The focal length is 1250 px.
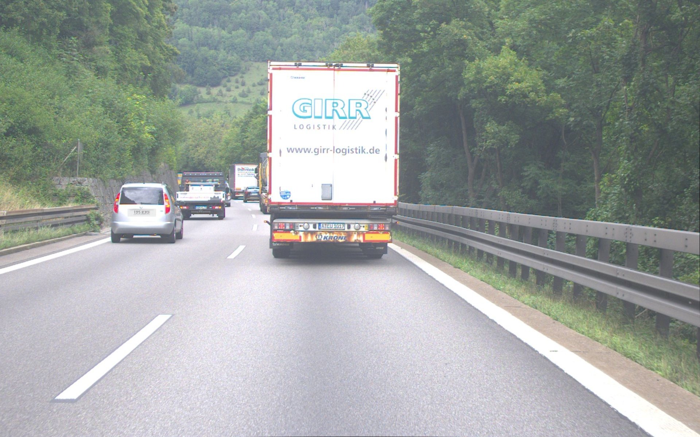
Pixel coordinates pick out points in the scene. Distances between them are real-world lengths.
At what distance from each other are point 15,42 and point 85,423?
140 feet

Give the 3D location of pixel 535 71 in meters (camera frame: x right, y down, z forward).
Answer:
(6.52, -4.92, 43.32)

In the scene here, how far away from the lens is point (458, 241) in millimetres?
30761

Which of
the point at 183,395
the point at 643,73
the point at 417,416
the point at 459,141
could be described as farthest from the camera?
the point at 459,141

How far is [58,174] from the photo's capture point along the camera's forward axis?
4078 centimetres

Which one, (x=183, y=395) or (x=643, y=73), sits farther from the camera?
(x=643, y=73)

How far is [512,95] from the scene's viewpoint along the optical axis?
42724mm

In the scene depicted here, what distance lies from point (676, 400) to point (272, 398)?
116 inches

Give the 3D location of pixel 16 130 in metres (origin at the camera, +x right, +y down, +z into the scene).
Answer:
(-10.62, -2.65, 40.07)

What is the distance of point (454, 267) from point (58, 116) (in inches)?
854

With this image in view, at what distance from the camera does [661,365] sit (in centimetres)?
1046

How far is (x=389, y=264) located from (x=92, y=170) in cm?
2009

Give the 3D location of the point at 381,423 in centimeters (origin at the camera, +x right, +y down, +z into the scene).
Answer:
(22, 133, 799)

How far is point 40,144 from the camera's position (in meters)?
39.6

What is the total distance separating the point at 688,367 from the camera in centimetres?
1063

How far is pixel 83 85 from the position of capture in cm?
4922

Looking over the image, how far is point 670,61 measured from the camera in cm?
3374

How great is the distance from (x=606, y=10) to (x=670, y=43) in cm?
406

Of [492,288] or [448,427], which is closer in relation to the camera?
[448,427]

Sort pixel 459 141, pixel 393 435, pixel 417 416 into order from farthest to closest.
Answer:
pixel 459 141
pixel 417 416
pixel 393 435

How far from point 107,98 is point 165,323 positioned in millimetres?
36471

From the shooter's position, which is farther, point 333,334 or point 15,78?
point 15,78

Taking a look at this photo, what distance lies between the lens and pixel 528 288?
60.0 ft
